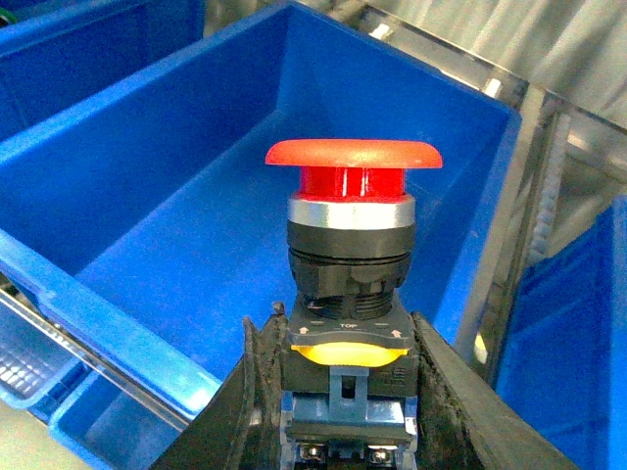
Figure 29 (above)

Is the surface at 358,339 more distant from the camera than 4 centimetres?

Yes.

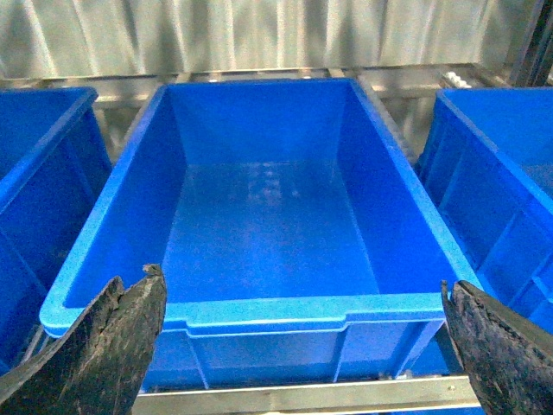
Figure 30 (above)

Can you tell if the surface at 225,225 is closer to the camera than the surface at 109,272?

No.

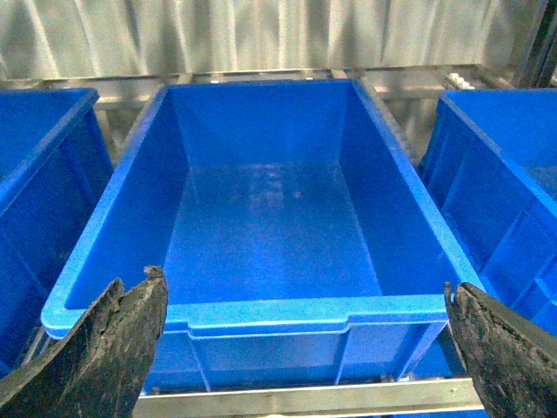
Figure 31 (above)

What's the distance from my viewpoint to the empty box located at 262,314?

About 26 centimetres.

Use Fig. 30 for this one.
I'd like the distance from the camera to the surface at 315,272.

About 50 centimetres.

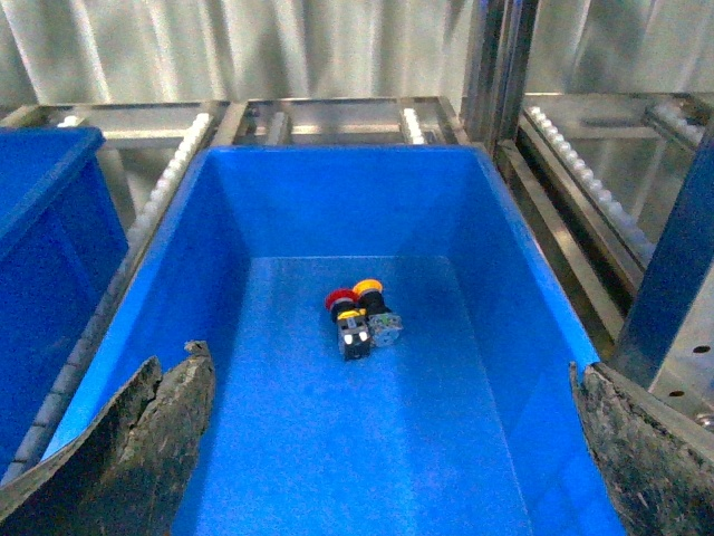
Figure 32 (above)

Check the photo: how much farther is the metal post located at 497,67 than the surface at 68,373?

About 35 centimetres.

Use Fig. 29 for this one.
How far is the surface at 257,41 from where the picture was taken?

About 49 centimetres.

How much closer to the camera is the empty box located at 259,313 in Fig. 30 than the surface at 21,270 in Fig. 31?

15 centimetres.

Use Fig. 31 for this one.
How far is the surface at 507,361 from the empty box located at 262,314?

About 20 centimetres.

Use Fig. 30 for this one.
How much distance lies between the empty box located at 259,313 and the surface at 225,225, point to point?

About 34 centimetres.

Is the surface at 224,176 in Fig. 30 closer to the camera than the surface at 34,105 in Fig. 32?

Yes.

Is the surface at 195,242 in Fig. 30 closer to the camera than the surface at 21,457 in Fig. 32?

No.

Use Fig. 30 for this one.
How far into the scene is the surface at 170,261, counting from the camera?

About 52 centimetres.

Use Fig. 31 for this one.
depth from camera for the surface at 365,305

About 27 centimetres.

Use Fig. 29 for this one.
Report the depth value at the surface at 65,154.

About 29 centimetres.

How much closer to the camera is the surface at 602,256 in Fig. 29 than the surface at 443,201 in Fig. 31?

22 centimetres.

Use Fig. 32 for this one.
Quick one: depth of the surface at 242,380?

About 48 centimetres.

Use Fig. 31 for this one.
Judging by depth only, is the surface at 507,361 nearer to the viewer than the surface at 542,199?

Yes.

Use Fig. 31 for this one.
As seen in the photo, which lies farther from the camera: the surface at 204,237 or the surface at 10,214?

The surface at 204,237.

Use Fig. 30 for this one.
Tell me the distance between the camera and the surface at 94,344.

About 7 centimetres.

